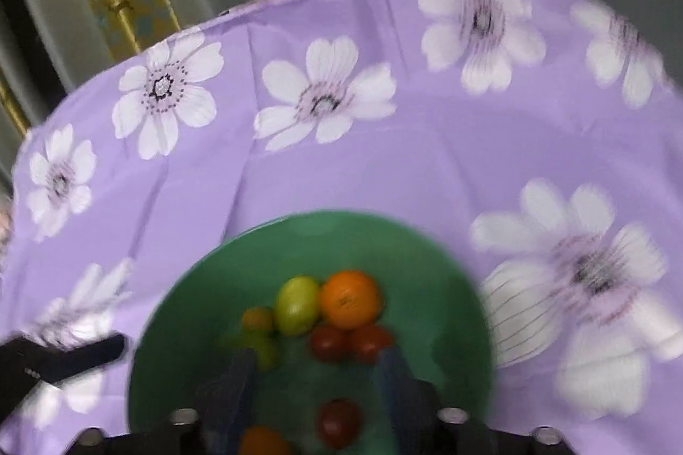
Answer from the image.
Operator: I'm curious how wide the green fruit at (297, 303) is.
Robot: 33 mm
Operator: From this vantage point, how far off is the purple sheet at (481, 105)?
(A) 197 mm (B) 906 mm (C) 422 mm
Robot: C
